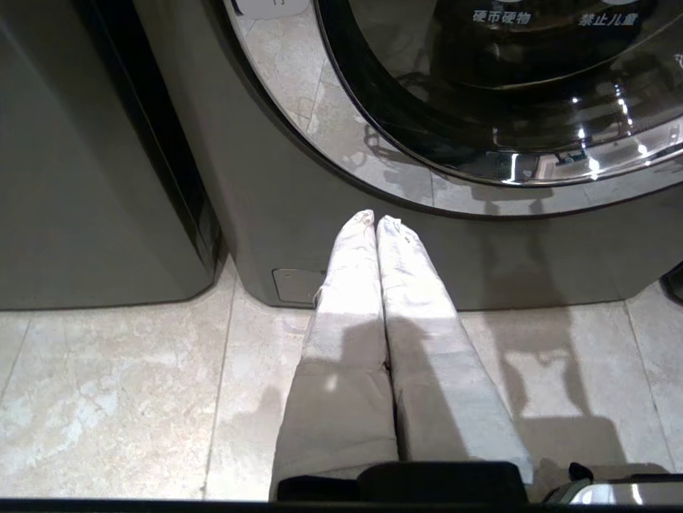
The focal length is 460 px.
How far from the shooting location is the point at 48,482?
66.8 centimetres

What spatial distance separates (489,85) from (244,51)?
210mm

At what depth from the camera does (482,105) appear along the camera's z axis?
16.94 inches

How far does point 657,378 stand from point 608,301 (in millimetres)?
138

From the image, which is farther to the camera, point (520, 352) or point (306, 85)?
point (520, 352)

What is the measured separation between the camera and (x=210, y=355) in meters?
0.759

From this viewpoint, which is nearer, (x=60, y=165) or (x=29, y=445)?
(x=60, y=165)

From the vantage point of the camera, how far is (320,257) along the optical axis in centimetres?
62.7

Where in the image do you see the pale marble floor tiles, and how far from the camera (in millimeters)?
[55,399], 724 millimeters

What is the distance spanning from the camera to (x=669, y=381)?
740 mm

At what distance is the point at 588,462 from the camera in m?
0.683

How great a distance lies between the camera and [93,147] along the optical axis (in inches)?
18.03

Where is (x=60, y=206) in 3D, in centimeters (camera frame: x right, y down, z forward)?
(-32.3, -5.7, 53.0)

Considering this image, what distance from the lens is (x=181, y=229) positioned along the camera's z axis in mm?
637

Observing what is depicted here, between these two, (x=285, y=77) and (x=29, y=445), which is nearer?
(x=285, y=77)

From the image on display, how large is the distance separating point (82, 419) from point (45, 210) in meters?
0.355

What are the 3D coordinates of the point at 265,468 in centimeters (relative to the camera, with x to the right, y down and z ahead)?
(-11.2, 30.9, 67.8)

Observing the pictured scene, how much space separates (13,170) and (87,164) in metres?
0.076
